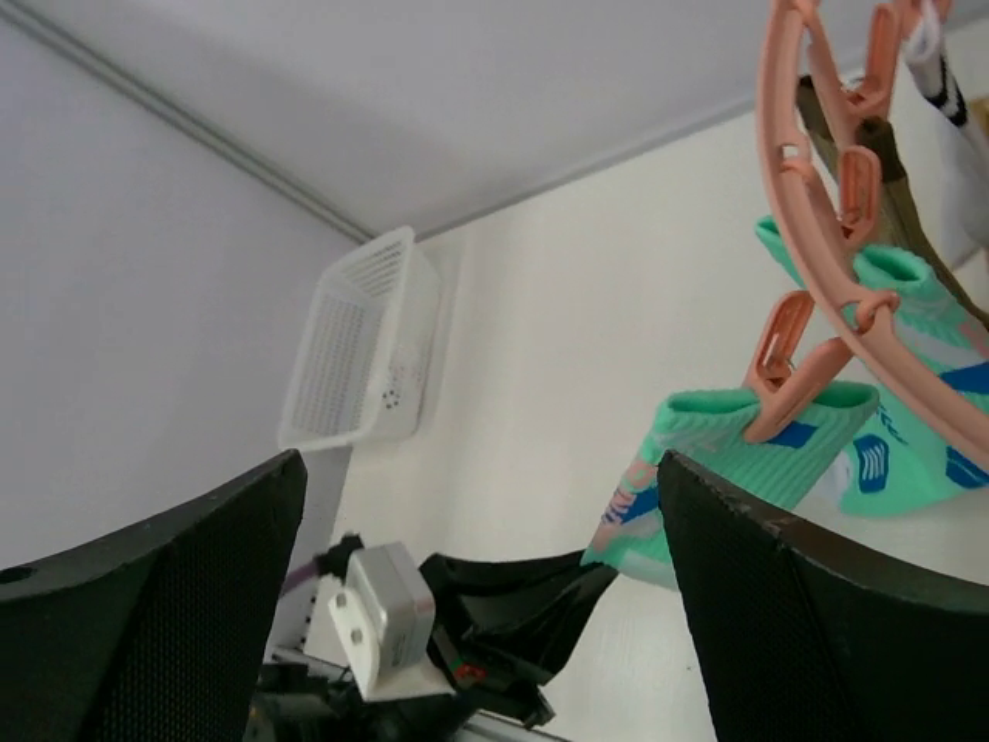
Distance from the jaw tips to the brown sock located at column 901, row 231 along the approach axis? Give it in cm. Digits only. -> 11.2
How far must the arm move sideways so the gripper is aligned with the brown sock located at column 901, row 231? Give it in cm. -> right by 16.2
